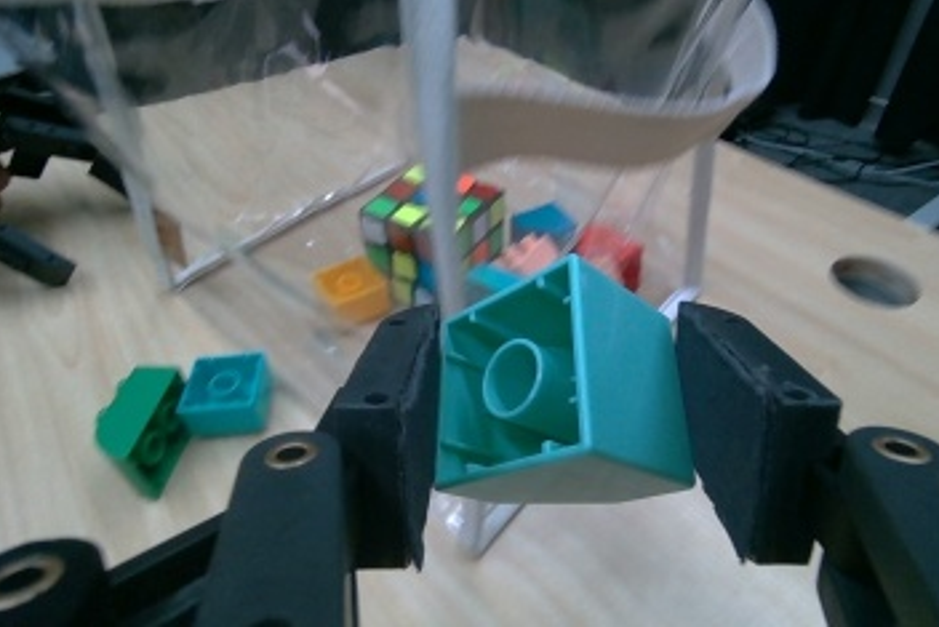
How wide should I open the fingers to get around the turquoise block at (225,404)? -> 3.5 centimeters
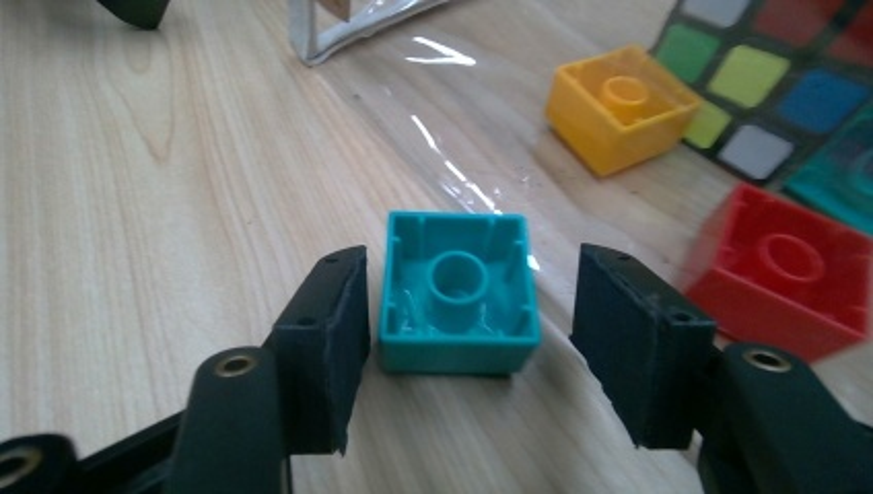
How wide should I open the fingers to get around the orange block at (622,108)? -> 3.9 centimeters
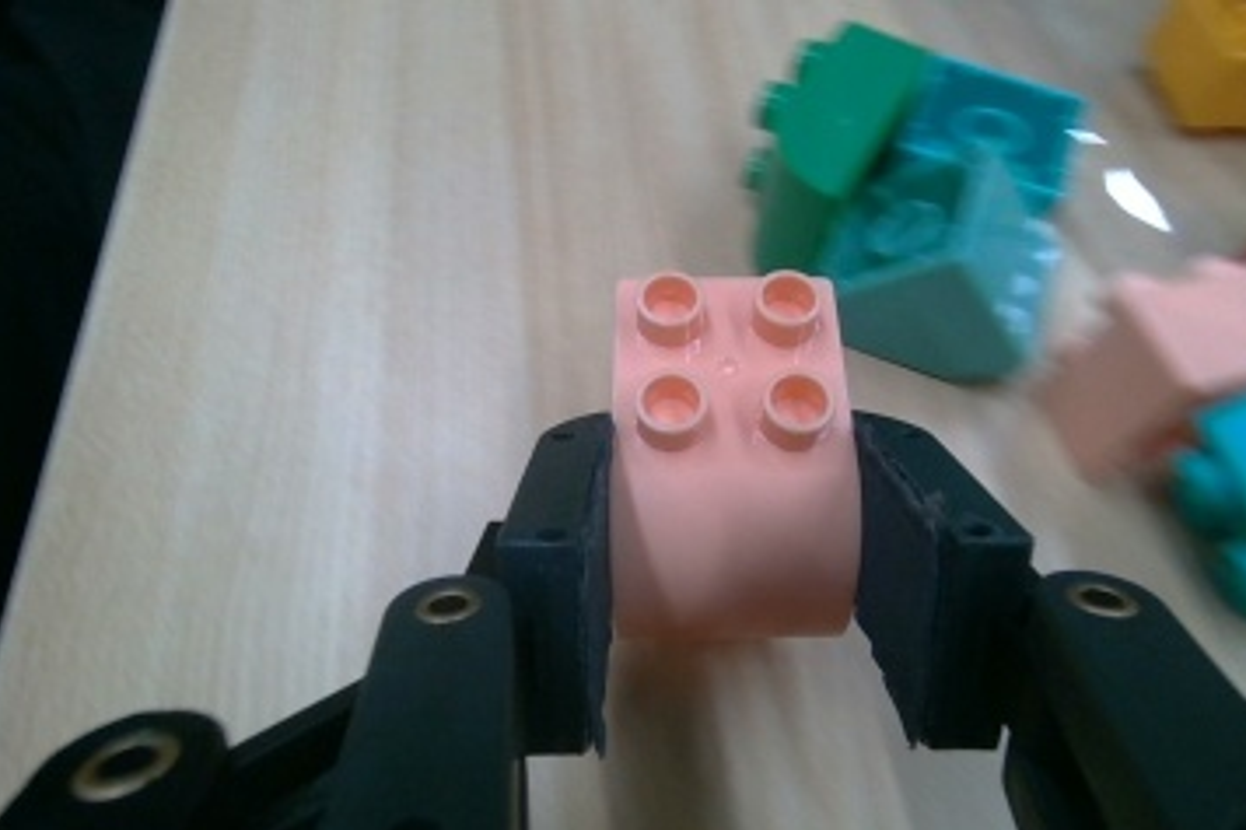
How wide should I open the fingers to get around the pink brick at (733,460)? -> 3.0 centimeters
